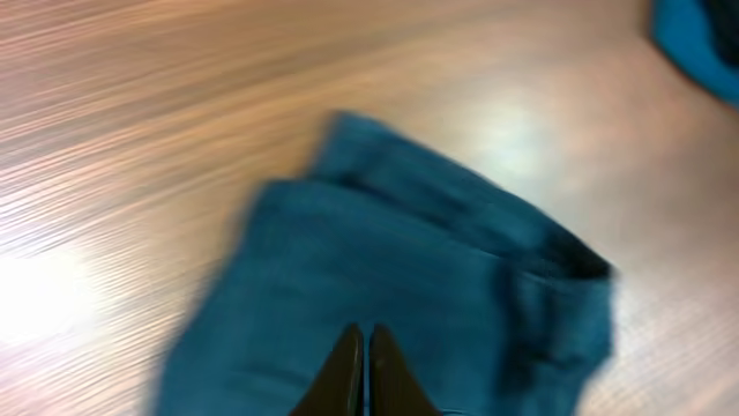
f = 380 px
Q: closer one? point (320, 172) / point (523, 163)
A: point (320, 172)
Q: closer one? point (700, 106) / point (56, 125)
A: point (56, 125)
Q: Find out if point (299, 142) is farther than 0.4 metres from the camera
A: no
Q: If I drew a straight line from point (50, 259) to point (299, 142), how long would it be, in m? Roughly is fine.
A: 0.15 metres
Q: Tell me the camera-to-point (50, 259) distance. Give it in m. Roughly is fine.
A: 0.21 metres
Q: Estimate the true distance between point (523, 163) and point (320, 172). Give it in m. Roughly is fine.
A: 0.16 metres
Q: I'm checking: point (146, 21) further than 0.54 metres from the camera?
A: no
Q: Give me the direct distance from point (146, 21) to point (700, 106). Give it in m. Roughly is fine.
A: 0.45 metres
